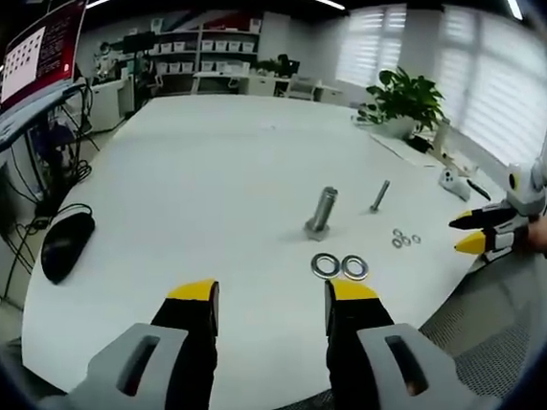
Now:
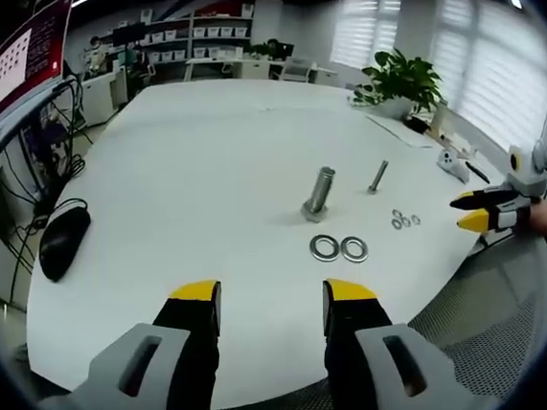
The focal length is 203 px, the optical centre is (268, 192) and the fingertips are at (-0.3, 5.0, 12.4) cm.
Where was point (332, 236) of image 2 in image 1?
[333, 254]
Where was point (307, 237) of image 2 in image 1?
[308, 255]
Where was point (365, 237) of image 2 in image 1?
[365, 255]
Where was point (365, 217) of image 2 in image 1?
[366, 237]
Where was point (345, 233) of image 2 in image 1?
[346, 251]
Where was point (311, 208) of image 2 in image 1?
[313, 227]
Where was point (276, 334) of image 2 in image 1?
[275, 348]
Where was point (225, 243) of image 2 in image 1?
[227, 257]
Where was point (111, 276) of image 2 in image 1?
[113, 282]
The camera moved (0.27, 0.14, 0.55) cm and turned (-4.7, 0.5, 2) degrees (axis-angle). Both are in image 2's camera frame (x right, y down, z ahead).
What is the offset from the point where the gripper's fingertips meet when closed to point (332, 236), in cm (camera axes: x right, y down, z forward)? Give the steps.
Match in image 1: (333, 254)
Lens distortion: small
With the camera's turn undone = (333, 254) rotated by (4.7, -0.5, -2) degrees = (332, 234)
Shift in y = 234 - 236 = -2 px, too small to triangulate
Estimated depth ≈ 23.3 cm
Right of the camera ≈ 7.7 cm
Down from the camera ≈ 5.4 cm
Offset = (right, down, depth) - fingertips = (7.7, 5.4, 23.3) - (-0.3, 5.0, 12.4) = (8.0, 0.4, 10.9) cm
Would closing now pinch that exact spot? no
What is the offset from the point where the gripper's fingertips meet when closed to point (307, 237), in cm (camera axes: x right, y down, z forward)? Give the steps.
Match in image 1: (308, 255)
Lens distortion: small
With the camera's turn undone = (308, 255) rotated by (4.7, -0.5, -2) degrees = (307, 236)
Shift in y = 236 - 237 = -1 px, too small to triangulate
Estimated depth ≈ 23.0 cm
Right of the camera ≈ 4.5 cm
Down from the camera ≈ 5.3 cm
Offset = (right, down, depth) - fingertips = (4.5, 5.3, 23.0) - (-0.3, 5.0, 12.4) = (4.8, 0.3, 10.6) cm
Would closing now pinch that exact spot? no
